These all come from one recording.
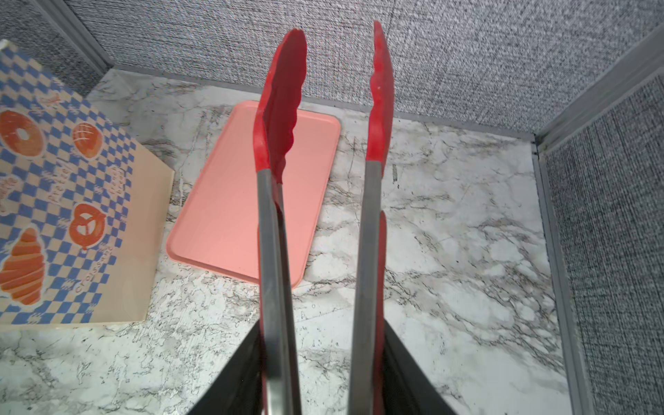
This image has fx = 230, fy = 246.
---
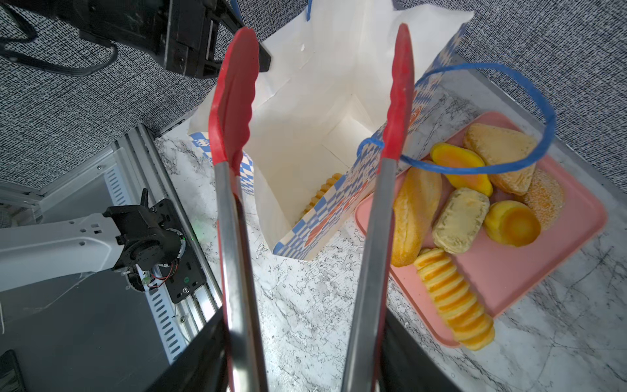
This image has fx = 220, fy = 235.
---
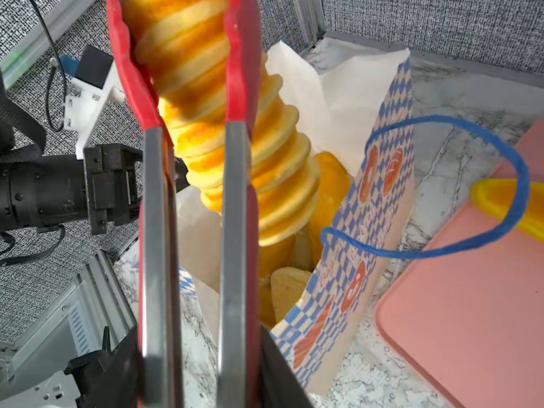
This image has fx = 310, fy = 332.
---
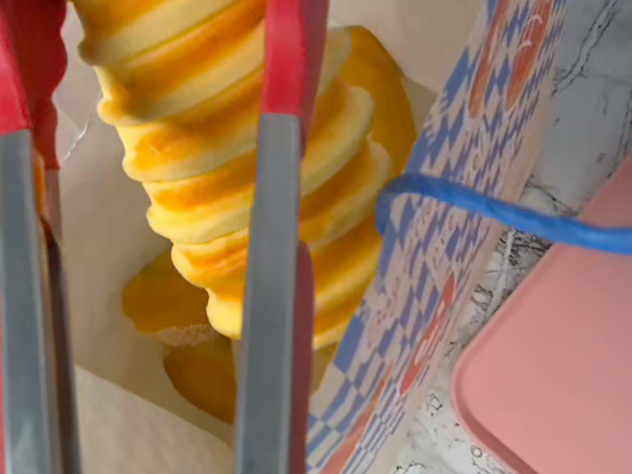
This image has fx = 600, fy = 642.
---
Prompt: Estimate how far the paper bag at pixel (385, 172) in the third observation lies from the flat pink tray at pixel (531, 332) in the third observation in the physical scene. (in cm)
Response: 24.8 cm

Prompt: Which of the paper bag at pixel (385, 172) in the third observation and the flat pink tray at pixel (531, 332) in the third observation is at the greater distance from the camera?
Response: The flat pink tray

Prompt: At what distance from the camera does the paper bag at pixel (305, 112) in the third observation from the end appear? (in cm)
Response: 34.6 cm

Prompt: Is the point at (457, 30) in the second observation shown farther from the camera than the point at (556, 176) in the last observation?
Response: No

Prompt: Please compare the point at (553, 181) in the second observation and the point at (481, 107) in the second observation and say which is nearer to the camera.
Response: The point at (553, 181) in the second observation

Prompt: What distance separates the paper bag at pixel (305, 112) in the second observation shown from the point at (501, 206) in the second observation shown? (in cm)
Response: 34.8 cm

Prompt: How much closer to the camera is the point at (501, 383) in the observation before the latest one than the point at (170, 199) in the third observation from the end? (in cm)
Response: 8.5 cm

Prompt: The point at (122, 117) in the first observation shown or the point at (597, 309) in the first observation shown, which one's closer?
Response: The point at (597, 309) in the first observation shown

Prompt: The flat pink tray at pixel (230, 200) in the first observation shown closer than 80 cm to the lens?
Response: Yes

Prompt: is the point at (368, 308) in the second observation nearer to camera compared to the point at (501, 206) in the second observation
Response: Yes

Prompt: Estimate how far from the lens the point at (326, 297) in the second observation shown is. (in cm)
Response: 40.5 cm

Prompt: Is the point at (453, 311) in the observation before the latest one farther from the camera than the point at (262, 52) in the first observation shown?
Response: No

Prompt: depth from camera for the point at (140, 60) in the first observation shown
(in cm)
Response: 67.1 cm

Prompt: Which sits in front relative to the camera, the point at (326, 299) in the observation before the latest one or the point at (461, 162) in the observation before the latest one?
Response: The point at (326, 299) in the observation before the latest one

